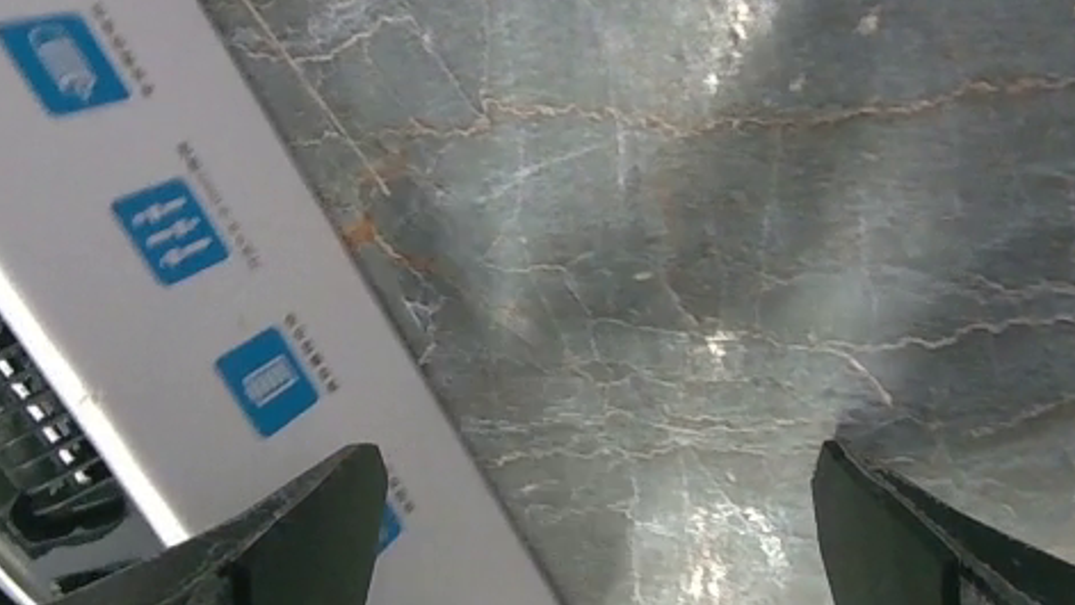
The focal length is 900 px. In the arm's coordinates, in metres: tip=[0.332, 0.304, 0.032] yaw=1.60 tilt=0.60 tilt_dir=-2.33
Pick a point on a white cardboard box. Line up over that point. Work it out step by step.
White cardboard box: at (81, 135)
Spot straight below the gripper: (645, 415)
Gap right in the picture ~ -0.079 m
Gap up in the picture ~ 0.052 m
Picture right, in the arm's axes = (cos(yaw), sin(yaw)) = (cos(1.60), sin(1.60)) = (-0.029, 1.000)
Picture up, in the arm's axes = (-sin(yaw), cos(yaw)) = (-1.000, -0.029)
Move = gap right * picture right + gap up * picture up = -0.079 * (-0.029, 1.000) + 0.052 * (-1.000, -0.029) = (-0.050, -0.081) m
Target = tip + move = (0.332, 0.304) + (-0.050, -0.081) = (0.282, 0.223) m
Length of the move = sqrt((-0.050)**2 + (-0.081)**2) = 0.095 m
Lined up to begin with (within 0.02 m)? 0.095 >= 0.02, so no
